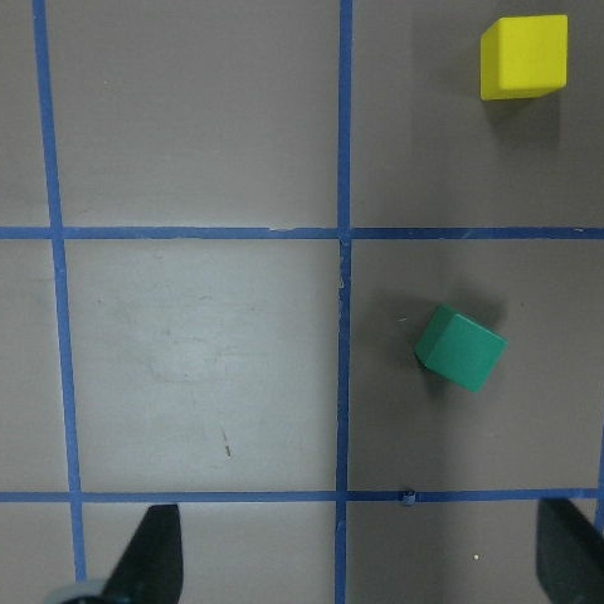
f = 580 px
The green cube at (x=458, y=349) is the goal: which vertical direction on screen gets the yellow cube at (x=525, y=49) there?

down

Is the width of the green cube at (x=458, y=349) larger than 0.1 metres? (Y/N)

N.

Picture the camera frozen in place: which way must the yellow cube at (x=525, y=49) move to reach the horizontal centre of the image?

left

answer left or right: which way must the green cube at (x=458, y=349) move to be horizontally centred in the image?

left

